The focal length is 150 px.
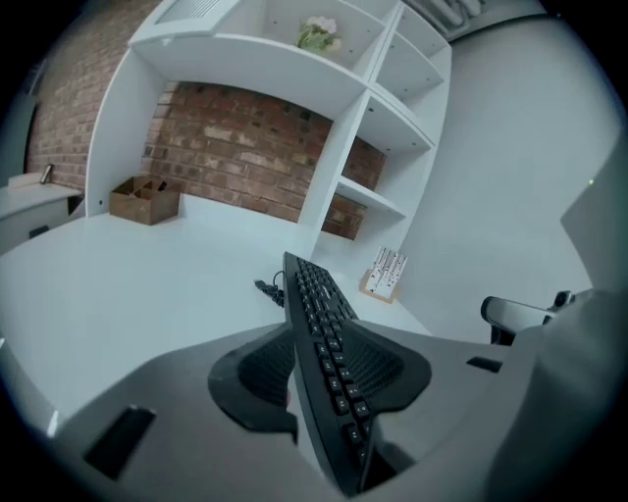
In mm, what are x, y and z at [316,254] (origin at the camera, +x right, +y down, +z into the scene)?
(6, 19, 539)

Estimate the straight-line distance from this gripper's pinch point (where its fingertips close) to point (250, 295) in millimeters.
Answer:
185

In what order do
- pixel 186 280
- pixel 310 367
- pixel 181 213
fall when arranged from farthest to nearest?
pixel 181 213 > pixel 186 280 > pixel 310 367

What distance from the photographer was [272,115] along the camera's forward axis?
17.80 inches

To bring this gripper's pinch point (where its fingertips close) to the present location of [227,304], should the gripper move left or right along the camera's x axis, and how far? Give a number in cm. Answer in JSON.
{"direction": "left", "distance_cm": 14.6}

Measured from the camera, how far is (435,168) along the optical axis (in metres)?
0.63

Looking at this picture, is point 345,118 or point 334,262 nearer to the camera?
point 345,118

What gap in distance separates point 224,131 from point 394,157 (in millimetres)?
683

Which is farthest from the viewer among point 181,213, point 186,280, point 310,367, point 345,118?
point 181,213

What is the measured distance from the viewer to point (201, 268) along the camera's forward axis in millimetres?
255

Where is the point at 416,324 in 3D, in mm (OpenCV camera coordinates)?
(270, 199, 324)

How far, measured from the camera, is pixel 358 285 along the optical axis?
42.3 centimetres

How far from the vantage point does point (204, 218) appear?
0.47 metres

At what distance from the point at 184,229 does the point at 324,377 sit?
1.675ft

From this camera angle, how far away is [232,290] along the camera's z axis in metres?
0.24

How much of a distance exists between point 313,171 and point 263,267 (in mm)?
456

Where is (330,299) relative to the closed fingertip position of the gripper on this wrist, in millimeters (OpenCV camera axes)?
(19, 33, 136)

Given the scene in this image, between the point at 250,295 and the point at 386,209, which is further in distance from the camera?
the point at 386,209

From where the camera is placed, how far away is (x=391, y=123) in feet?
1.07

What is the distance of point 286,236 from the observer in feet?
1.88

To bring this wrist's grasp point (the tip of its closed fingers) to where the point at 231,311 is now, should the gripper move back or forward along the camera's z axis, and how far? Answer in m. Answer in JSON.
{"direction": "forward", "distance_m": 0.089}

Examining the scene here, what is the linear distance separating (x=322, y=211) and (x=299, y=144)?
0.39 meters

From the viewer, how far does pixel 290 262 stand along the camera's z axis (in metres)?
0.31

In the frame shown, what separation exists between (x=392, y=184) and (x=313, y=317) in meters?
0.54

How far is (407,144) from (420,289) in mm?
634

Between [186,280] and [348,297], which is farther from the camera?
[348,297]

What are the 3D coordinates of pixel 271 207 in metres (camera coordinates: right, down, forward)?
(-0.183, -0.177, 0.598)
